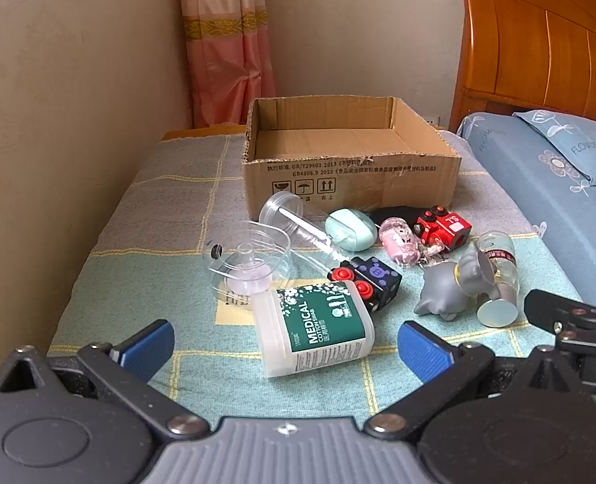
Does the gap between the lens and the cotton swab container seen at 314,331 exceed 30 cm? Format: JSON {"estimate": false}
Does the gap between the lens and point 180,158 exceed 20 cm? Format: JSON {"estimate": true}
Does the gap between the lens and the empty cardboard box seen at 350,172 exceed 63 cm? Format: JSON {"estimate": false}
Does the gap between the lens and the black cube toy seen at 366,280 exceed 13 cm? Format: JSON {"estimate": true}
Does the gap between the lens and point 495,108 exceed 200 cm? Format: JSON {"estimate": false}
